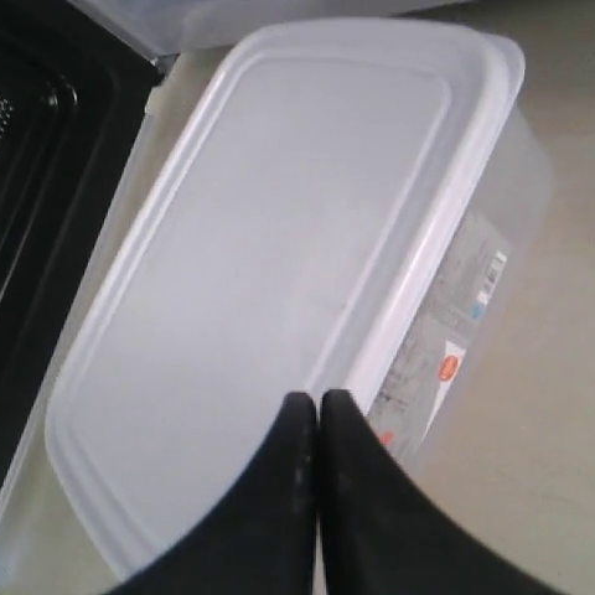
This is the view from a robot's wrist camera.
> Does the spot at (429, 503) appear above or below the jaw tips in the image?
Below.
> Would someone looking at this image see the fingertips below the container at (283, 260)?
Yes.
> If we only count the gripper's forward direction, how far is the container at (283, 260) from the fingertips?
0.077 m.
